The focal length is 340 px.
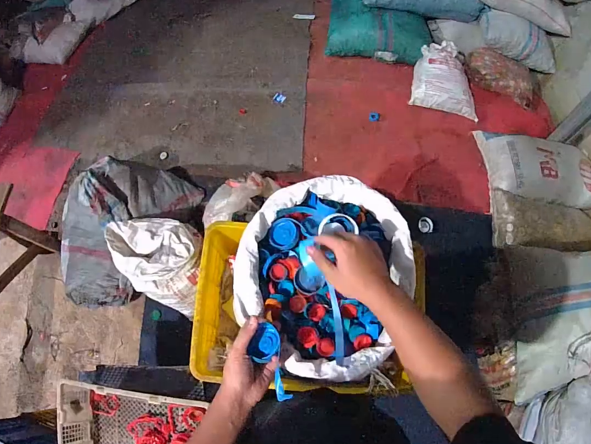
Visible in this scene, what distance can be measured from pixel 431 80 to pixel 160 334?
193.6cm

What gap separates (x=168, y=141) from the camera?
5.688 ft

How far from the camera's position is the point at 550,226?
127.4 centimetres

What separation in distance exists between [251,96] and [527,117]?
5.992ft

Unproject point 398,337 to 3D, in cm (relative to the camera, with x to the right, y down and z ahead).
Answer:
(14.4, 16.0, 43.7)

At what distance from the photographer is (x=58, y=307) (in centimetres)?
138.4

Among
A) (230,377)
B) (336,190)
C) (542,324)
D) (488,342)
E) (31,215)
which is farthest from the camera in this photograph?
(31,215)

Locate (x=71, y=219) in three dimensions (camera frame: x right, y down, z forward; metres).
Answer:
(-0.935, -0.035, 1.183)

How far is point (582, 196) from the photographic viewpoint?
4.266 ft

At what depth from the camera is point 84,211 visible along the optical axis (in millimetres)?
1180

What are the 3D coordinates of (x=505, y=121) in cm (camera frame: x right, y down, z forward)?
(136.8, -70.1, 183.5)

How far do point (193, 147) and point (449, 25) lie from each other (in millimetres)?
1883

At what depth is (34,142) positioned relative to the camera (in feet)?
5.506

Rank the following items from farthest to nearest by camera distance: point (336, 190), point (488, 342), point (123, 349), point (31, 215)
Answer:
point (31, 215), point (123, 349), point (488, 342), point (336, 190)

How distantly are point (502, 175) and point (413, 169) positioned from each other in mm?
472

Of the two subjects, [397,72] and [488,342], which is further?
[397,72]

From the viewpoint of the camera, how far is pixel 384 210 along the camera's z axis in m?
0.650

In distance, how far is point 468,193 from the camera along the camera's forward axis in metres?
1.548

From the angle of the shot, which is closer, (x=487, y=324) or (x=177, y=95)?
(x=487, y=324)

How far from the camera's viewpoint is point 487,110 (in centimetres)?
182.6

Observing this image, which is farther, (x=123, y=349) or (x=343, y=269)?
(x=123, y=349)

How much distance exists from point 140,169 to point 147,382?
905mm

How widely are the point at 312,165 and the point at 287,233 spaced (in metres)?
1.056
